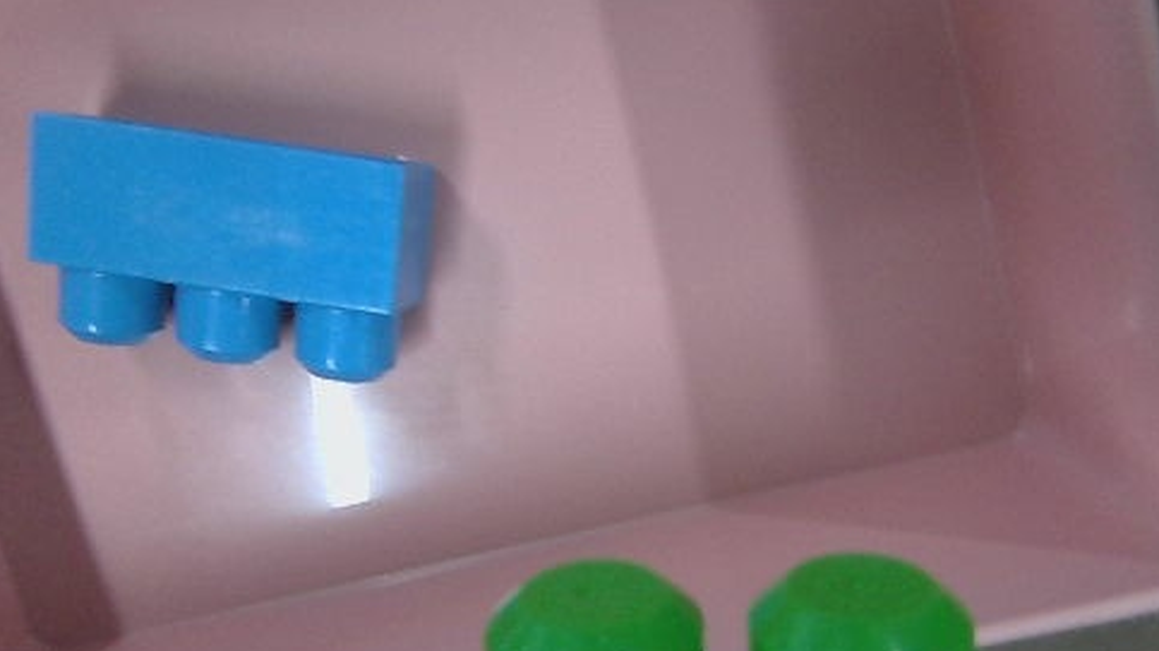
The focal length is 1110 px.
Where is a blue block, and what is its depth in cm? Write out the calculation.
Location: (257, 227)
Edges: (31, 222), (425, 278)
Size in pixels = √((425 - 31)² + (278 - 222)²) = 398 px
Physical size ≈ 9.5 cm
Depth = focal length · physical size / size in pixels = 1110 · 9.5 / 398 = 26.5 cm
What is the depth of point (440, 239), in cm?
30.2
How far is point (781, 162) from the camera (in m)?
0.294
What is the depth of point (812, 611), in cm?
12.3
